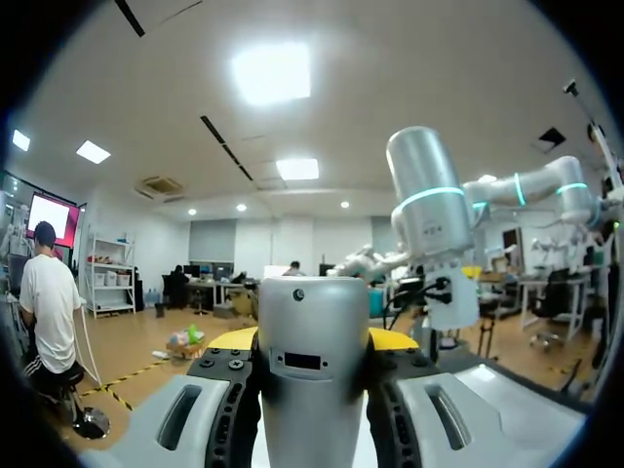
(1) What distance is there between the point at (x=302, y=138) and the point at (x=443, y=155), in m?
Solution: 2.44 meters
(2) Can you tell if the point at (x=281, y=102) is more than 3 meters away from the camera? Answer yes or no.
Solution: no
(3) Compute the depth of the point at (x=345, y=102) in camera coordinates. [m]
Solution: 1.72 meters
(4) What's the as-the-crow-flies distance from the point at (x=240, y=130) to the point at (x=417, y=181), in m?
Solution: 2.41 meters
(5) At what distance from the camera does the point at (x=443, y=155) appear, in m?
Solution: 0.23 meters
